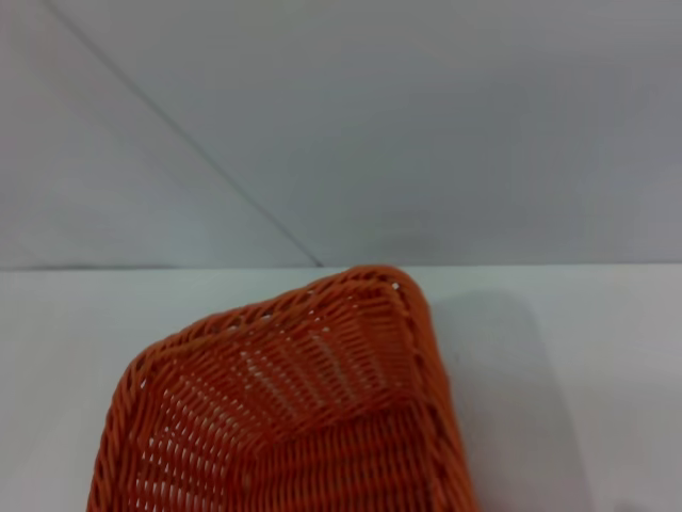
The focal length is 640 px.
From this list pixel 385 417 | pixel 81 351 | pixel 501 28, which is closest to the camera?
pixel 501 28

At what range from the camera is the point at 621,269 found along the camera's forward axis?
0.39 meters

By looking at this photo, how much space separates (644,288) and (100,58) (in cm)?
33.5

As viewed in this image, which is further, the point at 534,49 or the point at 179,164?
the point at 179,164

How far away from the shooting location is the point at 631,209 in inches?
13.63

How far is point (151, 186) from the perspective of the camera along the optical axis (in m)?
0.47

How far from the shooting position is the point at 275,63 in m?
0.32

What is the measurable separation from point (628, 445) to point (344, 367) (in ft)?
0.53

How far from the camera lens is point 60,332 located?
2.216ft

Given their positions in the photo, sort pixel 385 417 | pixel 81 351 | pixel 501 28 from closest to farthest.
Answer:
pixel 501 28 → pixel 385 417 → pixel 81 351

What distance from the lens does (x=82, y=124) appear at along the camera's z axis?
0.43 m

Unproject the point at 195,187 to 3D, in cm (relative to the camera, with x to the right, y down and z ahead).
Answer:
(-10.7, -4.9, 45.2)

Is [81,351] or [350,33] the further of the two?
[81,351]

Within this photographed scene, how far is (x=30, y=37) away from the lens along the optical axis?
36.2cm

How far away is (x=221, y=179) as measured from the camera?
432 millimetres

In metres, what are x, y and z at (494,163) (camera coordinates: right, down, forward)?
(0.077, -0.049, 0.339)

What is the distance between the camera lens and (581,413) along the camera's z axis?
35.8 cm

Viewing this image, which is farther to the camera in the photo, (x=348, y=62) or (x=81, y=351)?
(x=81, y=351)

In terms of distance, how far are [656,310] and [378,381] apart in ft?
0.54

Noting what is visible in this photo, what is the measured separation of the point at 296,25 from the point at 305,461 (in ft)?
0.85

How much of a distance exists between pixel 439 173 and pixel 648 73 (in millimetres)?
119

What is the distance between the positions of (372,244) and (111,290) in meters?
0.34

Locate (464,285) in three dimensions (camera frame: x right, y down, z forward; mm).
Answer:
(80, 19, 445)
